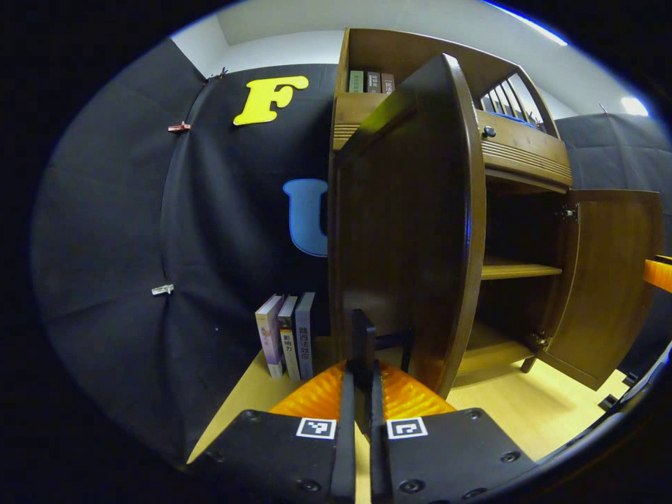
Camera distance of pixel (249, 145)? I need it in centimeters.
72.3
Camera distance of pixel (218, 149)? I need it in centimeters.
71.0
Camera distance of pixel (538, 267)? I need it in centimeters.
37.6
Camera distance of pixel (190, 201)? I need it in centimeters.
72.8
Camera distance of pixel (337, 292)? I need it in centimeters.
36.7
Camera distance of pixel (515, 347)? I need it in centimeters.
43.4
